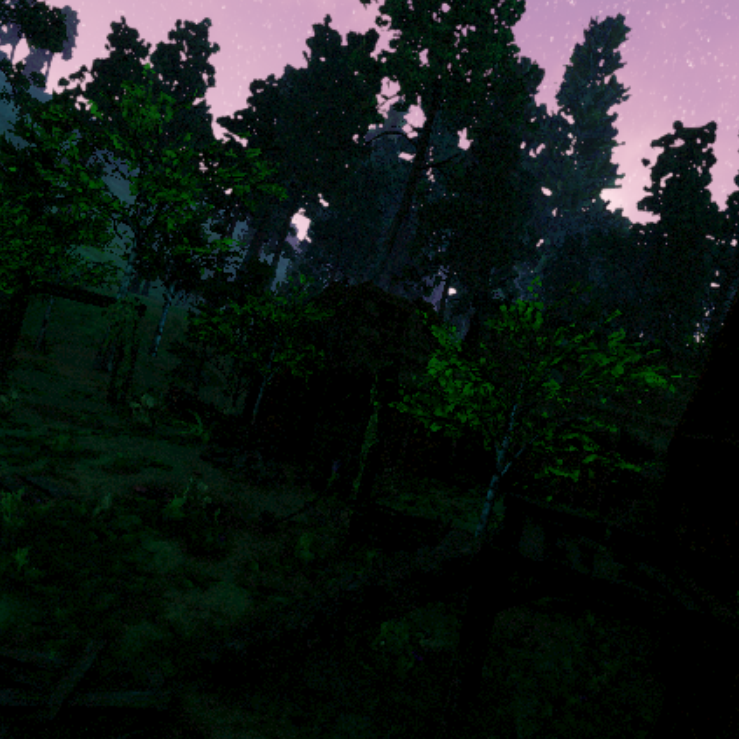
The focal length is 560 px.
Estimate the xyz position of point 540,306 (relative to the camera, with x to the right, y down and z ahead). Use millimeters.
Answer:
(2917, -1075, 9218)

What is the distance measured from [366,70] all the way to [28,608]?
58.4 m

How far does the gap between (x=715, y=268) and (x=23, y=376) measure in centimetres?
6803

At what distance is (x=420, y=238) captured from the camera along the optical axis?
60.4 m

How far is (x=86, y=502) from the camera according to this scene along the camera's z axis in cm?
907

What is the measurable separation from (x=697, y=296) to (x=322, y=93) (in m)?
46.6

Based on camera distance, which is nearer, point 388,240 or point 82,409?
point 82,409

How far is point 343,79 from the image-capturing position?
63426 mm

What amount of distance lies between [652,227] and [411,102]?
31.8 m

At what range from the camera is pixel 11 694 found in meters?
5.07

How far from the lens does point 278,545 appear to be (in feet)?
34.3

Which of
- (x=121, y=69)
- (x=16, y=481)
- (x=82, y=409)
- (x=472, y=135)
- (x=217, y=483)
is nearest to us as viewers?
(x=16, y=481)

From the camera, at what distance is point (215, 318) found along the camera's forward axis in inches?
693

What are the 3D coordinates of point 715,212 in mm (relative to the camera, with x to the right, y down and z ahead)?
(38704, -17604, 59154)

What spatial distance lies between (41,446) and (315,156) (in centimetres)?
5688

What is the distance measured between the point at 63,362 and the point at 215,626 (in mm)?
23684

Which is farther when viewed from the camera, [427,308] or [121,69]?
[121,69]

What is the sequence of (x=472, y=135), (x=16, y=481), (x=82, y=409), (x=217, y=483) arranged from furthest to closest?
(x=472, y=135) > (x=82, y=409) > (x=217, y=483) > (x=16, y=481)

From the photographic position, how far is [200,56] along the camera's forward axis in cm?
6352

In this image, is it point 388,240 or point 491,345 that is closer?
point 491,345

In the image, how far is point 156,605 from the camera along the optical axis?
23.5ft

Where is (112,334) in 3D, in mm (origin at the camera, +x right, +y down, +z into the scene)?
(-8954, -1278, 20390)

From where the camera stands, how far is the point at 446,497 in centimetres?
1776
